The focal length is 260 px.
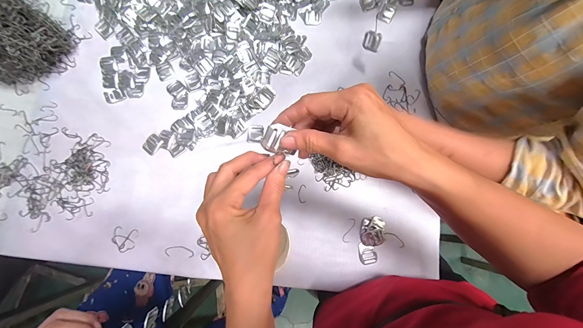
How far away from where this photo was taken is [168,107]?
0.499 metres

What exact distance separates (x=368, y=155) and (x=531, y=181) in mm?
251

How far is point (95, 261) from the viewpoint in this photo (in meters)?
0.444

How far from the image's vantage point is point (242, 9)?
0.519 m

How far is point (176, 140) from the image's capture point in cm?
48.2

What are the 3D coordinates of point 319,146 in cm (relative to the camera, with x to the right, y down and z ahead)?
(2.3, -1.4, 21.3)

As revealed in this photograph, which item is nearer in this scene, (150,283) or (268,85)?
(268,85)

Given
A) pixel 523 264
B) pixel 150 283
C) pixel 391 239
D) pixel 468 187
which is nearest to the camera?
pixel 468 187

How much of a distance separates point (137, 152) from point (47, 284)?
115.3cm

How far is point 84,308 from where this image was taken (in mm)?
515

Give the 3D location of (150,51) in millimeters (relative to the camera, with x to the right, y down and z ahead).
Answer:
(-283, -225, 522)

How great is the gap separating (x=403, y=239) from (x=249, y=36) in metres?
0.489

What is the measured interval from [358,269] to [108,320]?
48.1 centimetres

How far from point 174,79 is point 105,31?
18.3 cm

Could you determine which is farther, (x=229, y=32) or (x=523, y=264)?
(x=229, y=32)

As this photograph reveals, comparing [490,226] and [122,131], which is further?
[122,131]

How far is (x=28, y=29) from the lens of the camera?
1.504 feet

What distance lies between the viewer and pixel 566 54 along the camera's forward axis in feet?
0.911

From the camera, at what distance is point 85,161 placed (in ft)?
1.570

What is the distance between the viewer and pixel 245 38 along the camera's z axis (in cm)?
52.5

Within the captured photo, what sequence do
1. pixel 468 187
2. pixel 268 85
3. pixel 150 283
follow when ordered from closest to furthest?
pixel 468 187 < pixel 268 85 < pixel 150 283

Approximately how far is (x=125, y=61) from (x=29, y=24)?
15.0 cm

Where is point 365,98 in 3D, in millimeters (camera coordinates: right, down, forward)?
(55, -48, 192)
